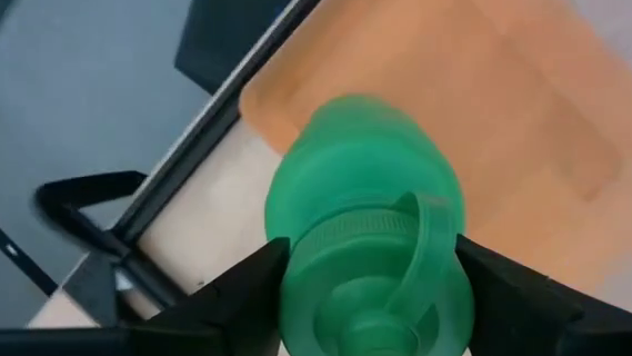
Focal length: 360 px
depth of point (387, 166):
117 mm.
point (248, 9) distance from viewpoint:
308 mm.
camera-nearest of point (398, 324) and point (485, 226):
Point (398, 324).
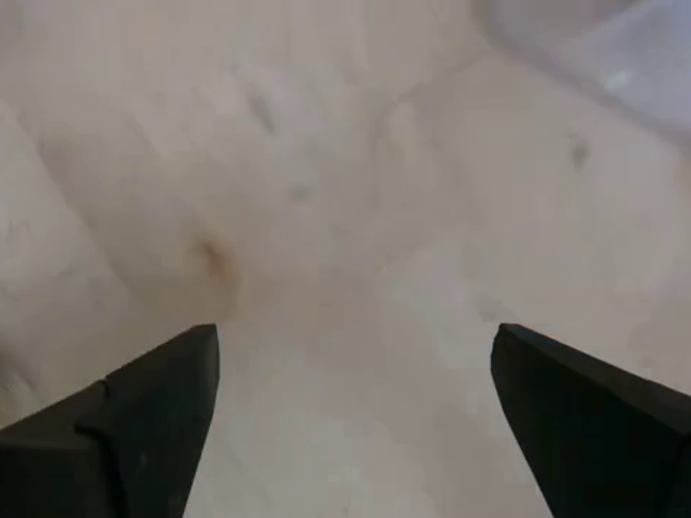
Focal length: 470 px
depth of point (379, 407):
156 mm.
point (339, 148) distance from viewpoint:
144 mm.
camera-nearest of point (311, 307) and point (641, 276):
Point (311, 307).
